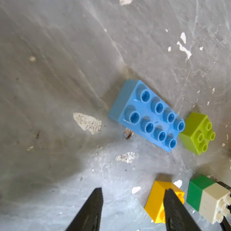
[request] Based on this wrist cam shot, is the lime brick seen at <198, 132> left of where the TCP is now?
[reply] No
[request] How far to the side of the end effector does the yellow brick seen at <154, 202> lie? Answer in a sentence.
[reply] Seen from the wrist camera, the yellow brick seen at <154, 202> is offset from the fingertips by 2.5 centimetres to the right.
[request] if the hand moves 3.9 centimetres straight ahead, does it still fall short of the lime brick seen at <198, 132>
[reply] Yes
